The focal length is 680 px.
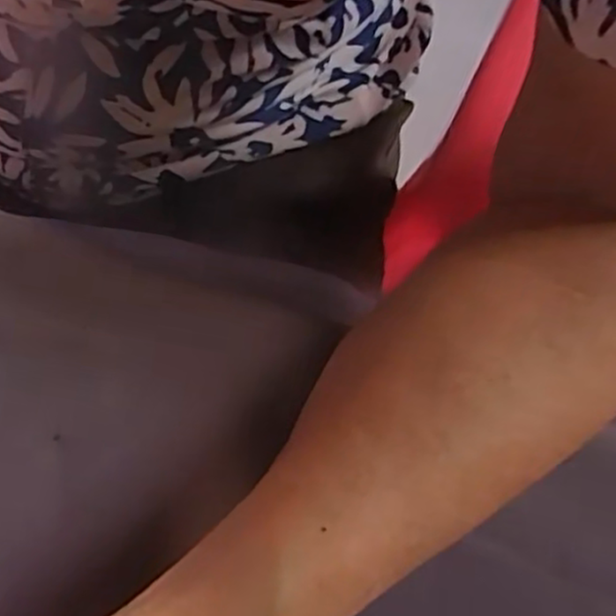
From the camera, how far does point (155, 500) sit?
0.231 m

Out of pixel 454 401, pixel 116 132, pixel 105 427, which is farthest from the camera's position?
pixel 116 132

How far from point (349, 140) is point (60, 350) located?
190 millimetres

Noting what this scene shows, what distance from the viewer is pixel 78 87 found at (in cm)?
28.9

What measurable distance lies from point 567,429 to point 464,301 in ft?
0.155

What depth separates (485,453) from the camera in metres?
0.208

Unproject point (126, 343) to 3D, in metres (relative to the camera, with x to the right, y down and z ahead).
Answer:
(-0.068, 0.013, 0.244)

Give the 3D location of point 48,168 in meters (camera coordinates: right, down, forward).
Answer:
(-0.133, -0.072, 0.331)

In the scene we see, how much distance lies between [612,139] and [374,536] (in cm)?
14.4

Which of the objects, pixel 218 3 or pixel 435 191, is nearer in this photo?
pixel 218 3

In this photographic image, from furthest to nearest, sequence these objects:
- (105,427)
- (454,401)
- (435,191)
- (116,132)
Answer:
(435,191)
(116,132)
(105,427)
(454,401)

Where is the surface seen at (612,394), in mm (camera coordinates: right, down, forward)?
(86, 27, 227)

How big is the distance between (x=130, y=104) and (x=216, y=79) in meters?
0.039

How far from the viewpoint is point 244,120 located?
0.336 m

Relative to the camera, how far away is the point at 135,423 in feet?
0.780

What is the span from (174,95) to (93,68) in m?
0.037

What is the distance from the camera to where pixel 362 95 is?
0.358 meters

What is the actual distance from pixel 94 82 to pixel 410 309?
169 mm

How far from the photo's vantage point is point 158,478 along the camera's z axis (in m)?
0.233

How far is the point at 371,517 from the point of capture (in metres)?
0.192

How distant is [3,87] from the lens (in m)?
0.282

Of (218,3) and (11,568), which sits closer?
(11,568)
